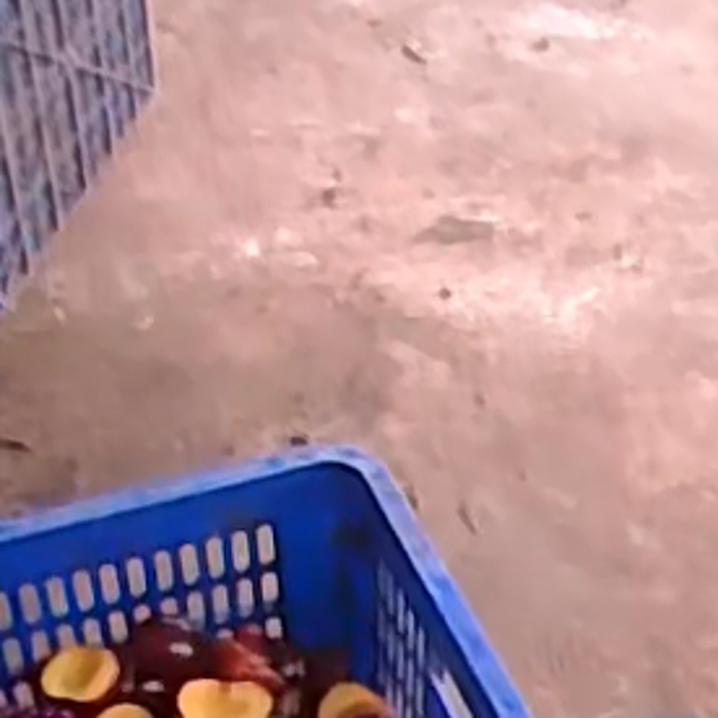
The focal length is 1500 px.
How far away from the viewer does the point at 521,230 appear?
1.687m

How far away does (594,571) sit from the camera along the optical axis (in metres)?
1.295

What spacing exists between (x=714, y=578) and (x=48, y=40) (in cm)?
89.2

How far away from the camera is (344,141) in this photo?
1.835m

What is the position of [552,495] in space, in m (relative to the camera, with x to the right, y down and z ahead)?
(0.172, 0.122, 1.345)

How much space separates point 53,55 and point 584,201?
61.7 cm

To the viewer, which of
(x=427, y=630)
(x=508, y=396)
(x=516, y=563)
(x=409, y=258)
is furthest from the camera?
(x=409, y=258)

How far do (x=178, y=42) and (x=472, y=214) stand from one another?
2.197 ft

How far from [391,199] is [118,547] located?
0.941 m

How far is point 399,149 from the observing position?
181.9cm

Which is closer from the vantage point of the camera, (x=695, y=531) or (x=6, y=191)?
(x=695, y=531)

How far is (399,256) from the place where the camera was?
64.57 inches

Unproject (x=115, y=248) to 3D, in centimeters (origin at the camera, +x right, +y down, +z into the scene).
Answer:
(-28.4, -12.9, 175.7)

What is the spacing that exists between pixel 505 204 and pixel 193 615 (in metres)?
0.901

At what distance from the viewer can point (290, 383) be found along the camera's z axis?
4.776 feet

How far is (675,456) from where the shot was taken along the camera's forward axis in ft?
4.506

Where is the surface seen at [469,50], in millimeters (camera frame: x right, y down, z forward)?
(153, -430, 2158)

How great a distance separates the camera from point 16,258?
161.6 cm

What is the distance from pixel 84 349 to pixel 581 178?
629 mm

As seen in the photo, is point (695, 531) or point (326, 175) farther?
point (326, 175)

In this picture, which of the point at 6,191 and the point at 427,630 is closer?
the point at 427,630

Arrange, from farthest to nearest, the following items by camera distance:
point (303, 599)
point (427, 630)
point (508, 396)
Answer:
point (508, 396) > point (303, 599) > point (427, 630)

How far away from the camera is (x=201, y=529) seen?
895 mm
